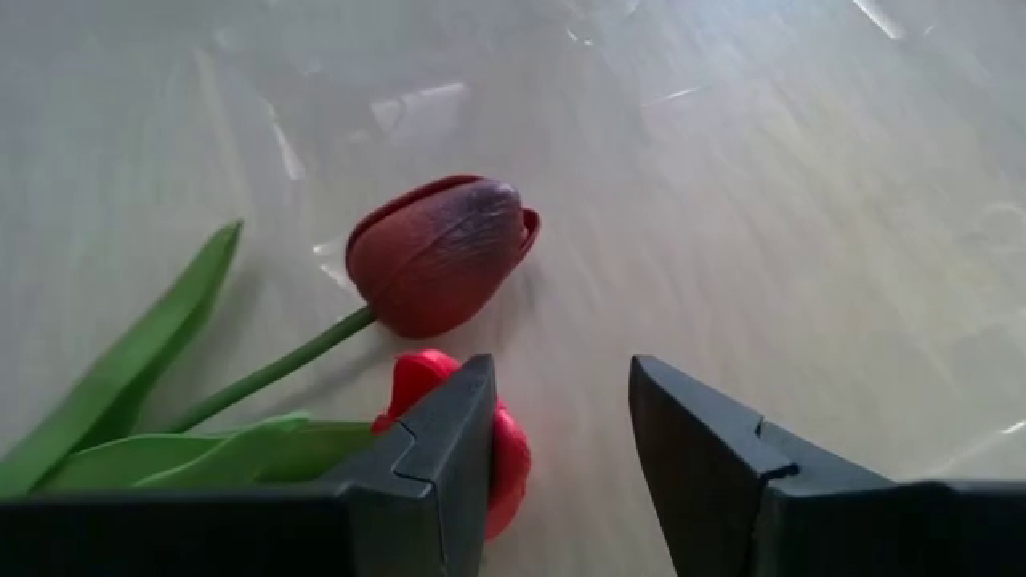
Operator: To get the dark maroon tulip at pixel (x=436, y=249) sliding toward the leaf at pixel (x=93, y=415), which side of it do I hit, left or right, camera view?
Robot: right
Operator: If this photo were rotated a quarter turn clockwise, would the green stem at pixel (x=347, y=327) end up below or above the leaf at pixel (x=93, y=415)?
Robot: below
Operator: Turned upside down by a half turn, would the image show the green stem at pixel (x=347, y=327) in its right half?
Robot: yes
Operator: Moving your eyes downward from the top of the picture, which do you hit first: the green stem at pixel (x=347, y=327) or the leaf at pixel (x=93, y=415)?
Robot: the green stem
